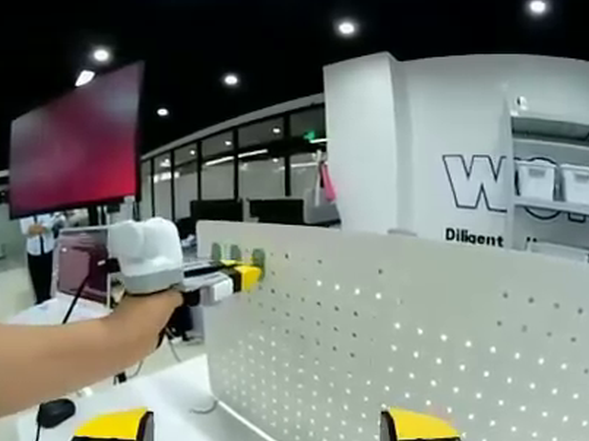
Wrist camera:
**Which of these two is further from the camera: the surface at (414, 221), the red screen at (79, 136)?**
surface at (414, 221)

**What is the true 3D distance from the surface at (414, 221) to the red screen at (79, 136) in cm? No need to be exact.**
261

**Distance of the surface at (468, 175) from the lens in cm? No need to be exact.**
232

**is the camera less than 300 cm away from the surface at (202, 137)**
no

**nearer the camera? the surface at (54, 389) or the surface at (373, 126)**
surface at (54, 389)

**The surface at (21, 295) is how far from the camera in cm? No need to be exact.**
317

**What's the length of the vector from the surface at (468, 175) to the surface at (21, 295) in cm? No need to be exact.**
577

